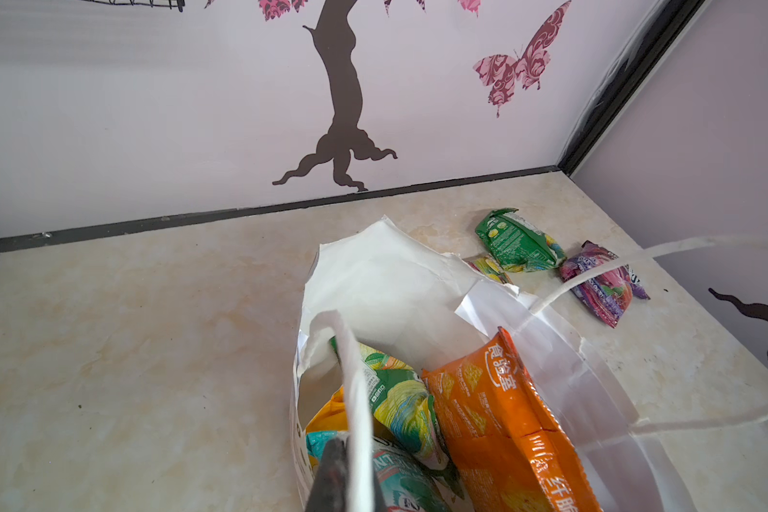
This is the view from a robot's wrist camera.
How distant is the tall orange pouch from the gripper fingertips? approx. 16.3 cm
